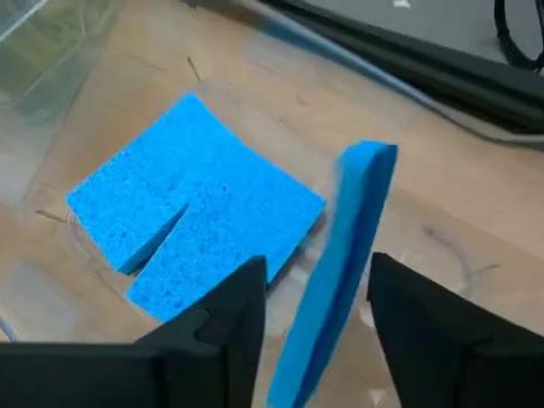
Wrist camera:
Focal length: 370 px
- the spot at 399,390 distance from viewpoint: 0.084 meters
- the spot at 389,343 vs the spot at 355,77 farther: The spot at 355,77
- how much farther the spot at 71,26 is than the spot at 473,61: 0.082 meters
